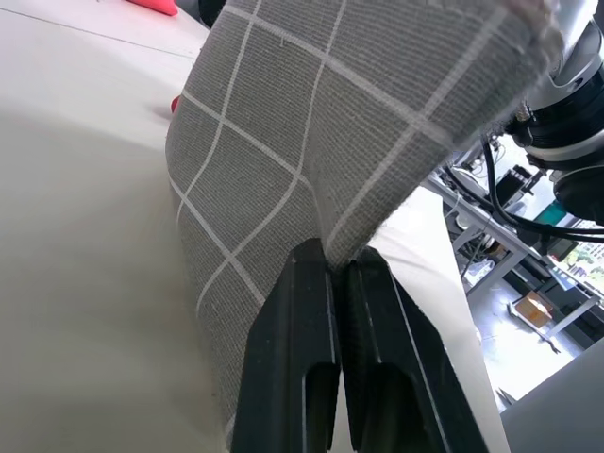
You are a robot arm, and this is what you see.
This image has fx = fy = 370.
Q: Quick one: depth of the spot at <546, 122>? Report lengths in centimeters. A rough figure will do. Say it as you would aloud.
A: twenty-four centimetres
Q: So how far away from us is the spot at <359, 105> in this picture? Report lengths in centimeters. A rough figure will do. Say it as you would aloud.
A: eight centimetres
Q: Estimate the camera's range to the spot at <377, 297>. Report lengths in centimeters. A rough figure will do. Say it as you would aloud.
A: seven centimetres
